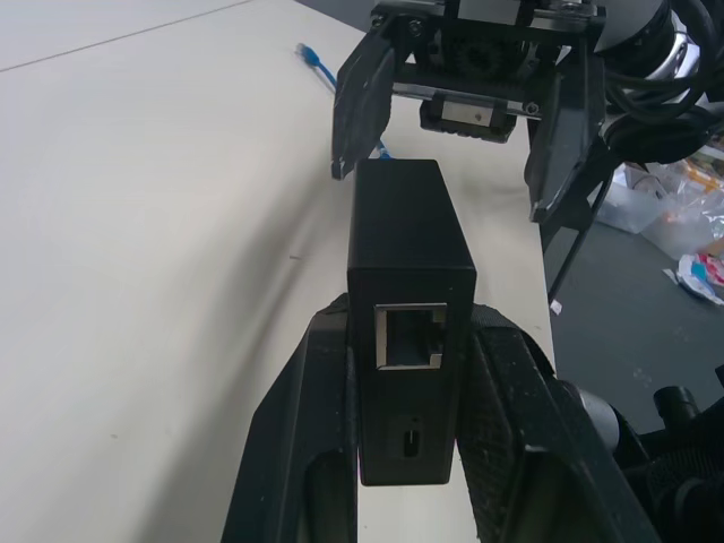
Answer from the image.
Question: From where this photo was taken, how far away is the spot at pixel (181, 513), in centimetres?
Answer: 14.2

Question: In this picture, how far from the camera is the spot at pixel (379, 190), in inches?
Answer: 3.7

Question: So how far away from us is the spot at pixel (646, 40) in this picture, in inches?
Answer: 9.6

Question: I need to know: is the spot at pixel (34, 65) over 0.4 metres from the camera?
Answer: no

